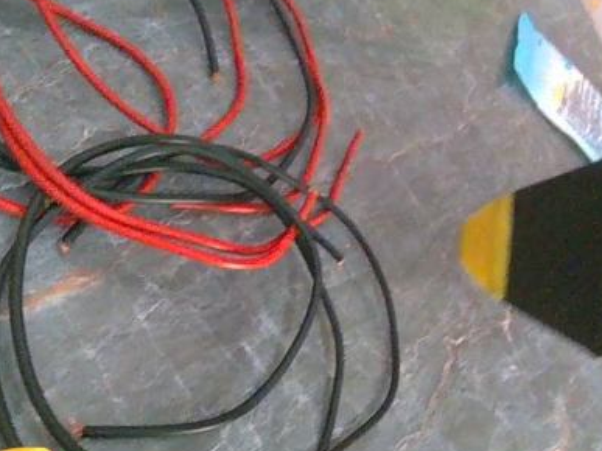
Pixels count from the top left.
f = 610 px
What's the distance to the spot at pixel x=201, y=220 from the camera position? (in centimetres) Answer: 21cm
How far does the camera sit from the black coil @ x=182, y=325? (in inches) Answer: 8in
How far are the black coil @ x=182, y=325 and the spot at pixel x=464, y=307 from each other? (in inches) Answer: 6in
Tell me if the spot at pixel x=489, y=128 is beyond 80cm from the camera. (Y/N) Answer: N
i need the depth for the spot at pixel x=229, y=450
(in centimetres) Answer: 18cm
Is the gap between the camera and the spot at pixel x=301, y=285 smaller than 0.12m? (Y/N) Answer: N
